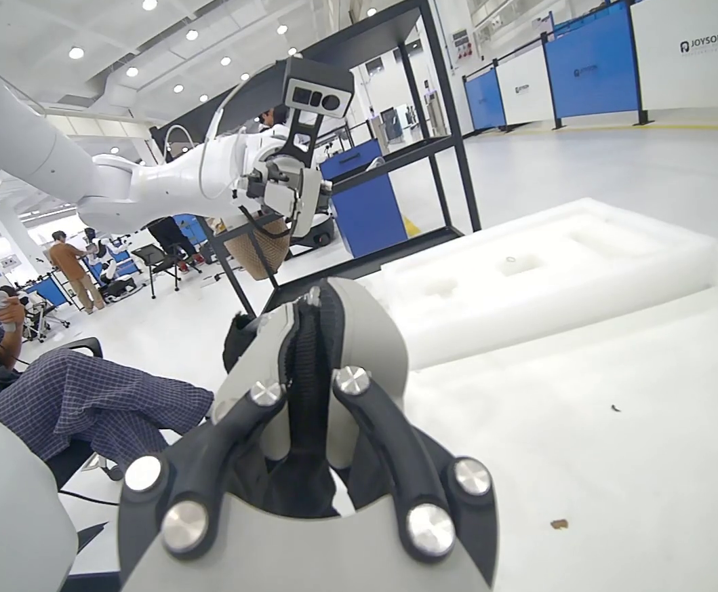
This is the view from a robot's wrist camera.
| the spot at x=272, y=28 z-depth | 530.8 centimetres |
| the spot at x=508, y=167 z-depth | 349.1 centimetres |
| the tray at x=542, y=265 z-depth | 37.7 centimetres |
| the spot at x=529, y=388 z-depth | 28.5 centimetres |
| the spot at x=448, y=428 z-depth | 27.5 centimetres |
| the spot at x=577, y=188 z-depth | 239.6 centimetres |
